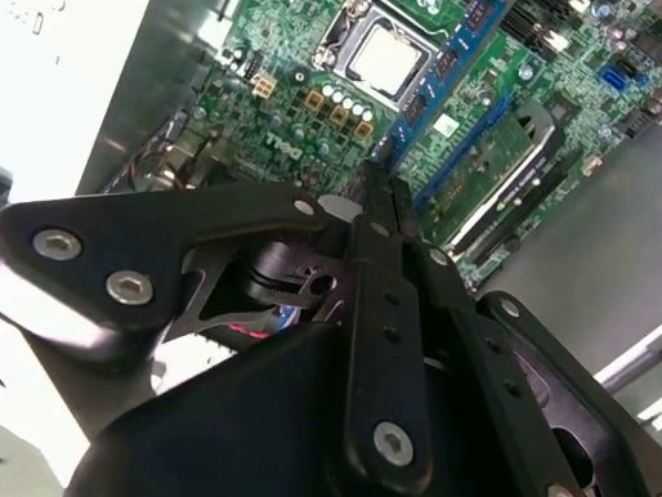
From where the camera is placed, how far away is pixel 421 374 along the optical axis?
81mm

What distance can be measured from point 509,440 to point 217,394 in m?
0.043

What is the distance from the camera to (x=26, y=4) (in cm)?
16.6

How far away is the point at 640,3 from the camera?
27.4 cm

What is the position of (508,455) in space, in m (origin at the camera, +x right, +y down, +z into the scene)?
(0.025, 0.029, 0.073)

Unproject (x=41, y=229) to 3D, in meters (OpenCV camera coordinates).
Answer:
(-0.043, -0.003, 0.077)

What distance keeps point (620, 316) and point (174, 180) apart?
0.831ft

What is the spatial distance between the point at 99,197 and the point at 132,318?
2.8 cm

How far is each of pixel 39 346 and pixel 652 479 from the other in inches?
3.98

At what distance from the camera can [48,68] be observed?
177mm

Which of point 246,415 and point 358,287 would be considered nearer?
point 246,415

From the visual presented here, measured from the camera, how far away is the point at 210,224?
9.6cm

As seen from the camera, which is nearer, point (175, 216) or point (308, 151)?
point (175, 216)

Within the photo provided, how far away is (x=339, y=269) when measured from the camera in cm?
11.7

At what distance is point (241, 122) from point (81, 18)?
0.555ft

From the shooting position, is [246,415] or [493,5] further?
[493,5]

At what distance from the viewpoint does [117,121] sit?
0.209 metres

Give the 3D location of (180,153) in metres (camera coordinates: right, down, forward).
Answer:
(-0.094, -0.059, 0.319)

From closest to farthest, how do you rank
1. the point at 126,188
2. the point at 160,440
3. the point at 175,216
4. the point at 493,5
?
the point at 160,440
the point at 175,216
the point at 493,5
the point at 126,188

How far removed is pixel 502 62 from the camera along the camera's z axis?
0.982ft

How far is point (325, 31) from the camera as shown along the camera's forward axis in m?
0.296

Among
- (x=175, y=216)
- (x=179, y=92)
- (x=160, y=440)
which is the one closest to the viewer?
(x=160, y=440)

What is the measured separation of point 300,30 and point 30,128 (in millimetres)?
167
